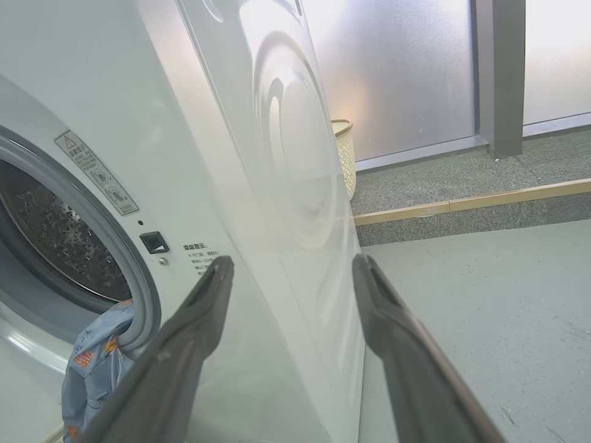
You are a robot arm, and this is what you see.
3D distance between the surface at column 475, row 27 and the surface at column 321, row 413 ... 113 cm.
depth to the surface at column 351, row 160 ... 101 cm.
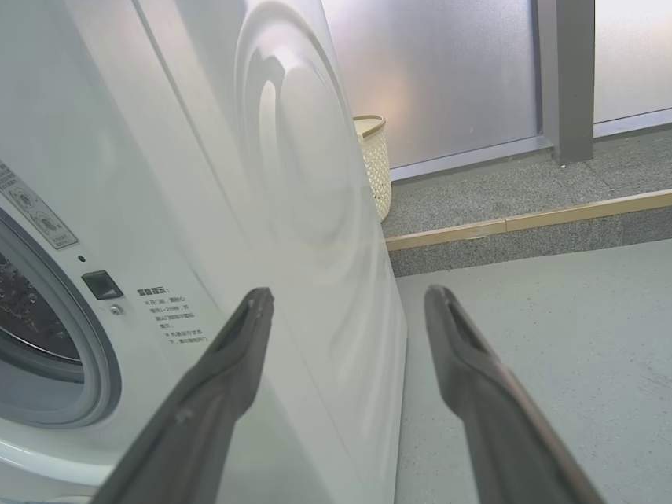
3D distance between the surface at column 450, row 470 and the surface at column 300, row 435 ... 38 cm.
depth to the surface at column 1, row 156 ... 23 cm.
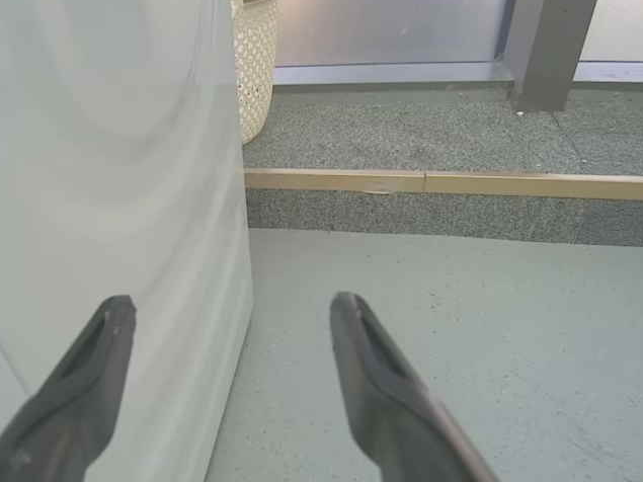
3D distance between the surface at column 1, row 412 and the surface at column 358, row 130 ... 85 cm.
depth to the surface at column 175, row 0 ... 34 cm.
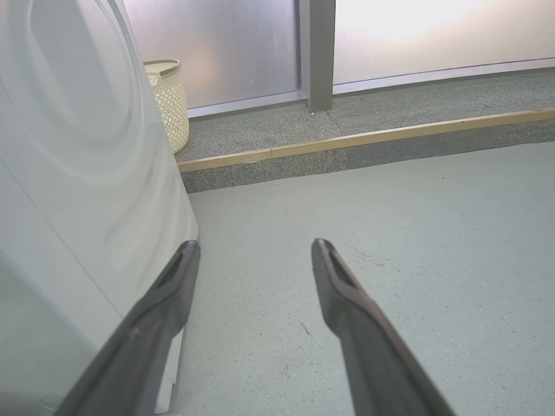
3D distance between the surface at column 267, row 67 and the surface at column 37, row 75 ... 94 cm.
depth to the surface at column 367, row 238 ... 75 cm.
